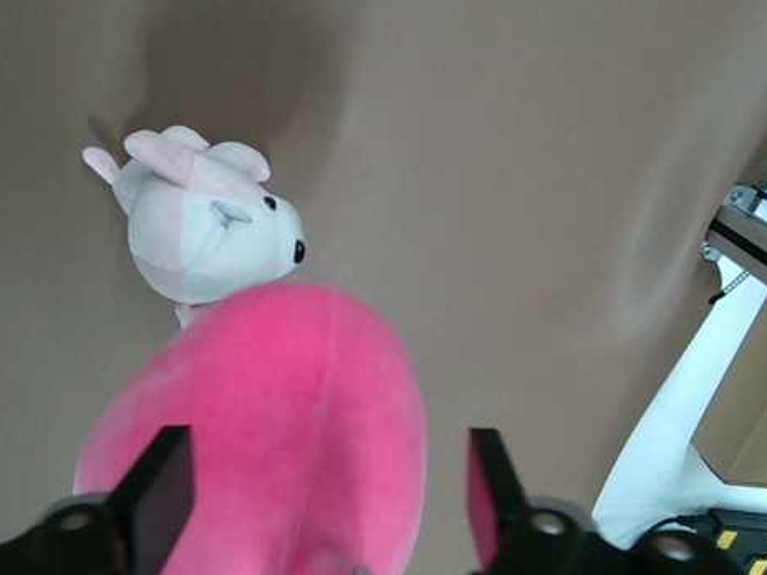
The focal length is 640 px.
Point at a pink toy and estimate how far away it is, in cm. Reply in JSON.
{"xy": [294, 385], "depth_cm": 17.9}
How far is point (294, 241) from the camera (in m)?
0.435
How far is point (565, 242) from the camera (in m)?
0.617
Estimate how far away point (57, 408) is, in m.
0.626
